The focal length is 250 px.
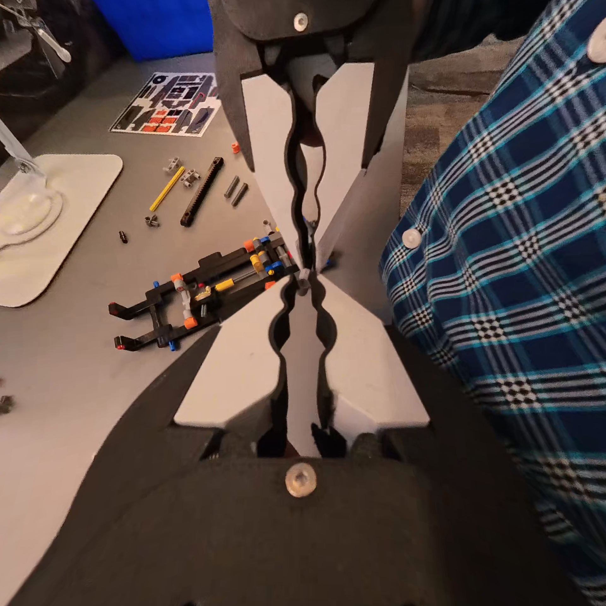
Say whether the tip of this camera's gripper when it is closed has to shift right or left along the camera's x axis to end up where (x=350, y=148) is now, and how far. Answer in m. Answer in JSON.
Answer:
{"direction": "right", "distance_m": 0.023}

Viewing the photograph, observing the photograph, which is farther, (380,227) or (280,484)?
(380,227)

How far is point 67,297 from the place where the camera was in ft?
0.861

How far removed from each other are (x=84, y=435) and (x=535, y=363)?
0.940ft

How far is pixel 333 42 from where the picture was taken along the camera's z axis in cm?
11.0

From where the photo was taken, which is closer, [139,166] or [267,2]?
[267,2]

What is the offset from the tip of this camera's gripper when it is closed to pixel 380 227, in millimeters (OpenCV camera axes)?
(74, -57, 94)

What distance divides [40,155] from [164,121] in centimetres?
19.3

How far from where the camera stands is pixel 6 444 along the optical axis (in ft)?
0.684

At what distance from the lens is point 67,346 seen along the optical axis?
238 mm

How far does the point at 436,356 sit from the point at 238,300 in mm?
164

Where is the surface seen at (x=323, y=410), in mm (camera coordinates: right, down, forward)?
(6, 31, 73)

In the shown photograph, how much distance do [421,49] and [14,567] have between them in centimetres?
45.3

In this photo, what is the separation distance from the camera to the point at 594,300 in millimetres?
59

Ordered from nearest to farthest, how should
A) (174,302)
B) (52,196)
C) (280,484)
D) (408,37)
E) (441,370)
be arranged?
1. (280,484)
2. (441,370)
3. (408,37)
4. (174,302)
5. (52,196)

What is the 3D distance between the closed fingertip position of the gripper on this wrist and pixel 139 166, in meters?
0.327

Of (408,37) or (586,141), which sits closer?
(586,141)

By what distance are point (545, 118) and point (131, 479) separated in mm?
136

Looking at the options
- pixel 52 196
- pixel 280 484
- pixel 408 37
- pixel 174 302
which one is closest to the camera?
pixel 280 484

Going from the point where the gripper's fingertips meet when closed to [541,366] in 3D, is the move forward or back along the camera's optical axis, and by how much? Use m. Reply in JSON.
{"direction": "back", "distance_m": 0.084}

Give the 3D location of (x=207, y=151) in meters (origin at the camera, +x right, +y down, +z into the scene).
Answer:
(-0.124, -0.196, 0.329)

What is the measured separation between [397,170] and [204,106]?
11.89 inches

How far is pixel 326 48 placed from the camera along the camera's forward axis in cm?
11.7

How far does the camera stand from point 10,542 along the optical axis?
0.588 feet

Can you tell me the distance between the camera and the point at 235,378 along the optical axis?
7.4 cm

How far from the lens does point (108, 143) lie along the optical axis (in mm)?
366

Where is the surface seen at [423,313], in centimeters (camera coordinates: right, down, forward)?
(5.7, 0.5, 12.0)
